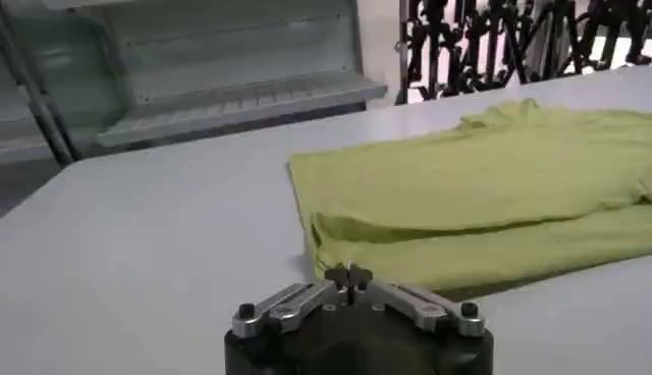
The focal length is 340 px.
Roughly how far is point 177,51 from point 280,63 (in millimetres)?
387

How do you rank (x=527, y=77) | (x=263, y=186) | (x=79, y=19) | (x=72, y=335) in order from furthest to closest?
1. (x=527, y=77)
2. (x=79, y=19)
3. (x=263, y=186)
4. (x=72, y=335)

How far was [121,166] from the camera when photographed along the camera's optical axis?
54.8cm

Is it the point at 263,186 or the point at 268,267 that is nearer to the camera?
the point at 268,267

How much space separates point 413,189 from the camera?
37.1 centimetres

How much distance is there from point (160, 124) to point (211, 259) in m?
0.867

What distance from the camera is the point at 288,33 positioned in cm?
131.0

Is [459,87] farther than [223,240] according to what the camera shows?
Yes

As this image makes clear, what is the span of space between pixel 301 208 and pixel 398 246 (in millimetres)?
115

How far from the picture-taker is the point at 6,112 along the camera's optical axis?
1222 mm

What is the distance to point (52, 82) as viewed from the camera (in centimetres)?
86.0

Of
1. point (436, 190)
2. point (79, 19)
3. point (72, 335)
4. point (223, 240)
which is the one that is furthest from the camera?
point (79, 19)

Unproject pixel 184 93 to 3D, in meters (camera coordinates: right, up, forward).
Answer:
(-0.564, 0.391, 1.330)

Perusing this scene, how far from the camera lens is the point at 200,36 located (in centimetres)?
125.3

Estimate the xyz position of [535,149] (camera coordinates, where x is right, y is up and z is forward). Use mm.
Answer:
(267, 54, 428)

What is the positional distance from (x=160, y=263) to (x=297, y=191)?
158 millimetres

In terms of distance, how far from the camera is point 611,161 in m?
0.376

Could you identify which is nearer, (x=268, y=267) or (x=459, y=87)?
(x=268, y=267)

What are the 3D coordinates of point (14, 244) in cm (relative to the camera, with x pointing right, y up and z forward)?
(-34.4, -5.8, 36.8)

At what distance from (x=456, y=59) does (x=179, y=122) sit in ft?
3.040

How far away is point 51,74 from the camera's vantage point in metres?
0.860

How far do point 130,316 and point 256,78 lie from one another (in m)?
1.242

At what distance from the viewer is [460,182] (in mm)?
372
